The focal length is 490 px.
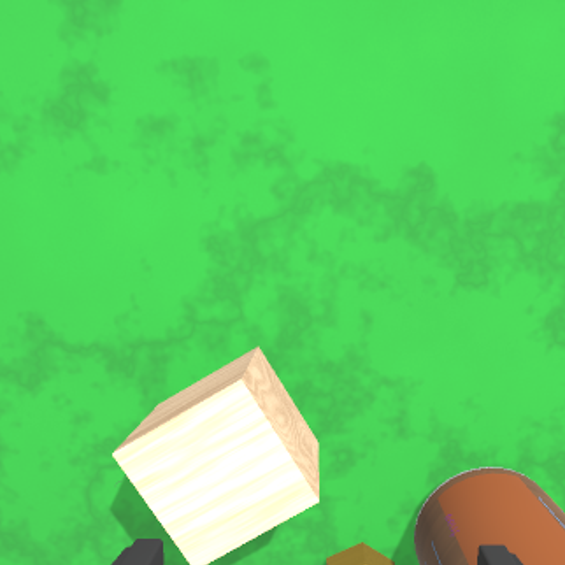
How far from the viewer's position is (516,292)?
16.4 cm

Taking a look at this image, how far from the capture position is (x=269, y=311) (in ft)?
0.559

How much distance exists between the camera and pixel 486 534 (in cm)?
13.2

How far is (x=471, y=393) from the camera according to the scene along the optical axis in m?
0.168

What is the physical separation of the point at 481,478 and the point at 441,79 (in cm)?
13.3

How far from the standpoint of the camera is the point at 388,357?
0.169 metres

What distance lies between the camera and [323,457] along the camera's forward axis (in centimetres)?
17.3

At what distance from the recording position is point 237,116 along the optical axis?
0.166 meters

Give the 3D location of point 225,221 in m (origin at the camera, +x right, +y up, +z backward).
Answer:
(-0.018, 0.020, -0.169)

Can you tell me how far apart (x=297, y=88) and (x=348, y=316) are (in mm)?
75

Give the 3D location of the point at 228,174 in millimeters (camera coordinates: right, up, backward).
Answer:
(-17, 35, -167)

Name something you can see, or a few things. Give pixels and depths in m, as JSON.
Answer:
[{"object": "cube", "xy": [223, 460], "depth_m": 0.133}]

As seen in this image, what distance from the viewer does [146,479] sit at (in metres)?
0.135
